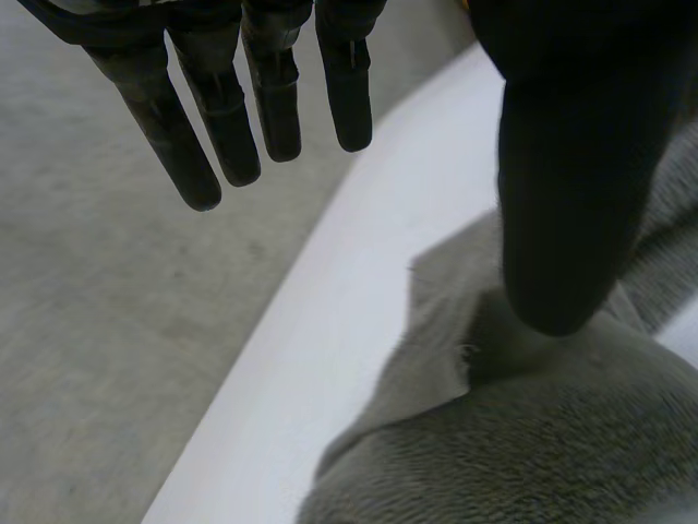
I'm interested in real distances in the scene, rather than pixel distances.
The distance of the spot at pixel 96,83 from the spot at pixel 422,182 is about 52.8 centimeters.
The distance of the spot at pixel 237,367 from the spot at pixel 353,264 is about 27.5 centimeters.
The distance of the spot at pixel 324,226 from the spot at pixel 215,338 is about 27.0 centimeters.
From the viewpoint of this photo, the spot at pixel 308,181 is 83.6 centimeters away.
